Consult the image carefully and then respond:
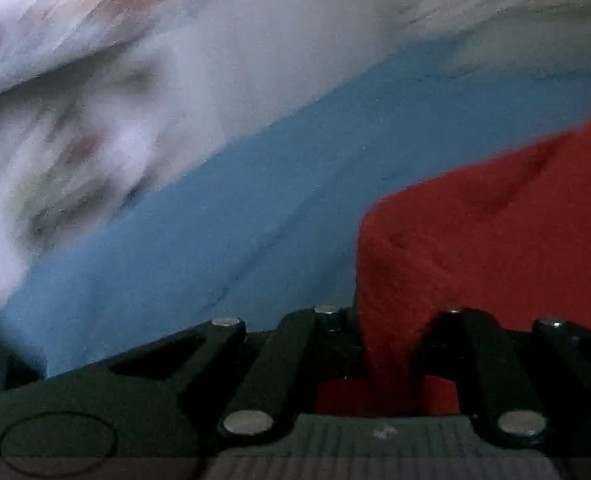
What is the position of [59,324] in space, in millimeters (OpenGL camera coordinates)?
(-241, -88, -425)

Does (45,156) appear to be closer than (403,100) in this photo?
No

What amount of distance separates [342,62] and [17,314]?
1.358m

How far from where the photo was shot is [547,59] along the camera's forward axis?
85.3 cm

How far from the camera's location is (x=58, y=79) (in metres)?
1.051

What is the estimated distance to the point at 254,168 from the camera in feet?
2.267

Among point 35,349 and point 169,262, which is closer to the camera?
point 35,349

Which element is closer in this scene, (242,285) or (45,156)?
(242,285)

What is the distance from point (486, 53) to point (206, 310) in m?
0.876

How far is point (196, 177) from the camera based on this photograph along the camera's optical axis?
71.0 centimetres

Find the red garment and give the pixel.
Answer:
(552,230)

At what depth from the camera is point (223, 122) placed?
125.4cm

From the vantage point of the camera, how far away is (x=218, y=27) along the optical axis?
1198mm

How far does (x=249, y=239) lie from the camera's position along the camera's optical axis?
49.9 centimetres

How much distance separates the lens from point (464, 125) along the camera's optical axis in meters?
0.669

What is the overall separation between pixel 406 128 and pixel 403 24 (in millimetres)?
912

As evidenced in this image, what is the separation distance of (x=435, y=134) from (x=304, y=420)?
2.144ft

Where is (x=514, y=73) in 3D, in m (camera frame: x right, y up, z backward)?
(0.467, 0.360, -0.883)
